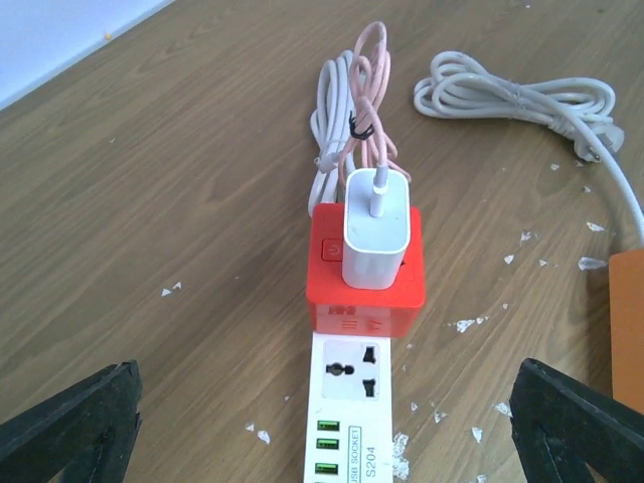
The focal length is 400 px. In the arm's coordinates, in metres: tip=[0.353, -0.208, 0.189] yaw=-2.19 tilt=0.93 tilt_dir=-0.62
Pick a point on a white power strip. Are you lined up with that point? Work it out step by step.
White power strip: pixel (349, 386)
Going straight down, the gripper lands at: (323, 424)
Error right in the picture ≈ 0.015 m
Error up in the picture ≈ 0.020 m
Picture right, in the arm's axes = (cos(yaw), sin(yaw)) = (cos(-2.19), sin(-2.19)) = (-0.580, -0.814)
Picture up, in the arm's axes = (-sin(yaw), cos(yaw)) = (0.814, -0.580)
Move = error right × picture right + error up × picture up = 0.015 × (-0.580, -0.814) + 0.020 × (0.814, -0.580) = (0.008, -0.024) m
Target = tip + move = (0.353, -0.208) + (0.008, -0.024) = (0.361, -0.232) m
Distance to move = √(0.008² + (-0.024)²) = 0.025 m
Lined up (within 0.02 m)? 0.025 ≥ 0.02, so no
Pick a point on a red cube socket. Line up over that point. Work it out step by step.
Red cube socket: pixel (343, 309)
Going straight down, the gripper lands at: (323, 424)
Error right in the picture ≈ 0.010 m
Error up in the picture ≈ 0.050 m
Picture right, in the arm's axes = (cos(yaw), sin(yaw)) = (cos(-2.19), sin(-2.19)) = (-0.580, -0.814)
Picture up, in the arm's axes = (-sin(yaw), cos(yaw)) = (0.814, -0.580)
Move = error right × picture right + error up × picture up = 0.010 × (-0.580, -0.814) + 0.050 × (0.814, -0.580) = (0.035, -0.037) m
Target = tip + move = (0.353, -0.208) + (0.035, -0.037) = (0.388, -0.245) m
Distance to move = √(0.035² + (-0.037)²) = 0.051 m
Lined up already (within 0.02 m)? 0.051 ≥ 0.02, so no
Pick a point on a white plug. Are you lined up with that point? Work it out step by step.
White plug: pixel (376, 242)
Going straight down, the gripper lands at: (323, 424)
Error right in the picture ≈ 0.022 m
Error up in the picture ≈ 0.062 m
Picture right, in the arm's axes = (cos(yaw), sin(yaw)) = (cos(-2.19), sin(-2.19)) = (-0.580, -0.814)
Picture up, in the arm's axes = (-sin(yaw), cos(yaw)) = (0.814, -0.580)
Move = error right × picture right + error up × picture up = 0.022 × (-0.580, -0.814) + 0.062 × (0.814, -0.580) = (0.038, -0.054) m
Target = tip + move = (0.353, -0.208) + (0.038, -0.054) = (0.391, -0.262) m
Distance to move = √(0.038² + (-0.054)²) = 0.066 m
Lined up (within 0.02 m)? 0.066 ≥ 0.02, so no
